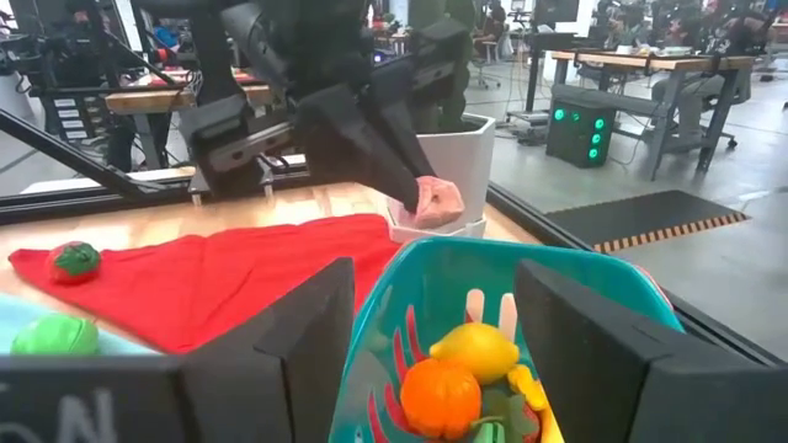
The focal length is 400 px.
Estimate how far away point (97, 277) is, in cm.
42.4
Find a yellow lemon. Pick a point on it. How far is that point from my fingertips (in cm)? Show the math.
Where the fingertips would meet: pixel (432, 287), depth ≈ 10.9 cm
Yellow lemon: pixel (484, 351), depth ≈ 27.7 cm
Forward = object depth - fingertip depth = 27.7 - 10.9 = 16.8 cm
Right of the fingertips ≈ 5.3 cm
Down from the fingertips ≈ 7.3 cm
Straight-line distance = √(forward² + right² + down²) = √(16.8² + 5.3² + 7.3²) = 19.1 cm
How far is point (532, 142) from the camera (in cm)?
388.6
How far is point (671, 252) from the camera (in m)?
2.08
